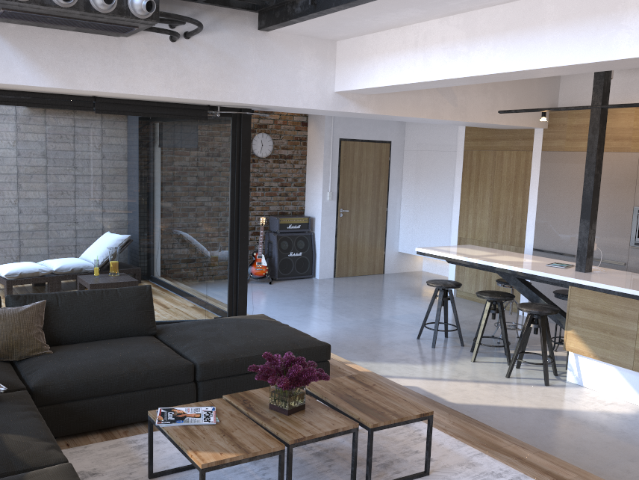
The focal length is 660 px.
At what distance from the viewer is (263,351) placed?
4318 mm

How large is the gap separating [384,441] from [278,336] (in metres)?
1.14

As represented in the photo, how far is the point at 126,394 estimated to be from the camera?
3.81m

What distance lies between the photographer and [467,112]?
23.2 feet

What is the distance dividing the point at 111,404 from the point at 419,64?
3.33 m

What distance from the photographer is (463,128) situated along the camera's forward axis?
8.90m

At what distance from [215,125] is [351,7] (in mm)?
1964

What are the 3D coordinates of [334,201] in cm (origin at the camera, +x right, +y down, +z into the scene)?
(23, -58, 1008)

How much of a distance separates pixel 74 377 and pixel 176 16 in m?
2.61

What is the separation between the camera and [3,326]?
3.88 m

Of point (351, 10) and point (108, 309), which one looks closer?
point (108, 309)

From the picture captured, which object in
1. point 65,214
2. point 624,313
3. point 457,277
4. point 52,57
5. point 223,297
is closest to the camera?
point 52,57

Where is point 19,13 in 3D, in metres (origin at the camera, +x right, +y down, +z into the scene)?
(-1.92, -1.44, 4.22)

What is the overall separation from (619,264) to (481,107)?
86.7 inches

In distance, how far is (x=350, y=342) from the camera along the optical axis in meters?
6.66

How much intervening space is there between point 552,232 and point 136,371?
18.2 ft

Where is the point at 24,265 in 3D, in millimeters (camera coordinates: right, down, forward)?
(-2631, 229, 5824)

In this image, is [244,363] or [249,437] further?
[244,363]

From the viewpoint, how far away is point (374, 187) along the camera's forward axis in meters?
10.5

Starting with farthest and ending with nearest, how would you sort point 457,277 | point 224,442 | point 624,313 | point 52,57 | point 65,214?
point 457,277 > point 65,214 > point 624,313 > point 52,57 > point 224,442

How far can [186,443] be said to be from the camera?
287 centimetres

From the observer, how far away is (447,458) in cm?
363

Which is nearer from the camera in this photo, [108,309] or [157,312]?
[108,309]
